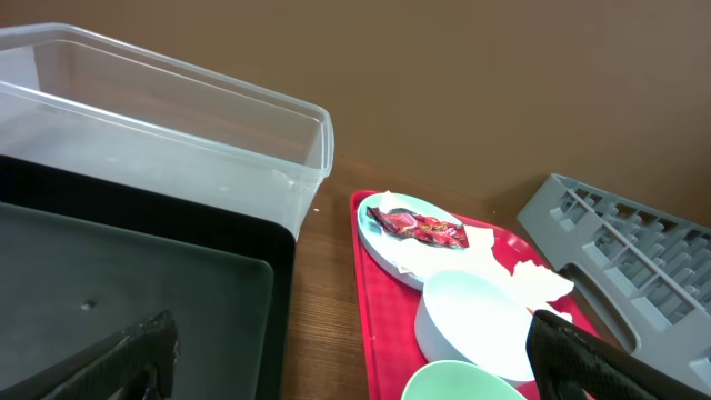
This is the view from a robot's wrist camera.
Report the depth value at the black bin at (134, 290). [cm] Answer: 26.9cm
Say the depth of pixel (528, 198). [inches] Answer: 26.3in
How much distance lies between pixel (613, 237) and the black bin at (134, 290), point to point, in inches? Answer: 21.9in
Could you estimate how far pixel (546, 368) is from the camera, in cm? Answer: 8.7cm
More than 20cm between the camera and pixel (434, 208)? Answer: yes
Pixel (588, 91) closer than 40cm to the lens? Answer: no
